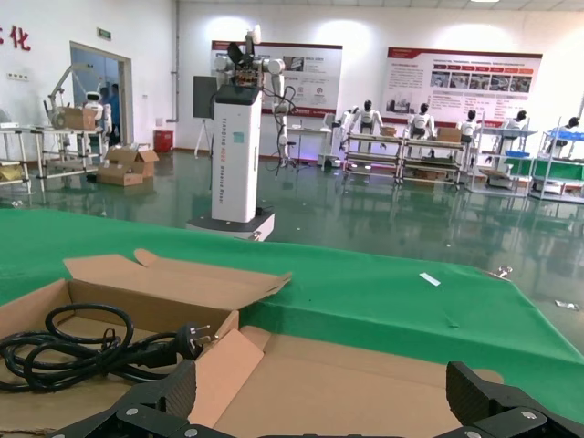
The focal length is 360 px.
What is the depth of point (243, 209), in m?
2.65
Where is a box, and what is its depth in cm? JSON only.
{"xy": [447, 134], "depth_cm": 568.2}
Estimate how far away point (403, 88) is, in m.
6.05
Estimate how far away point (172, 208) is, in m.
3.82
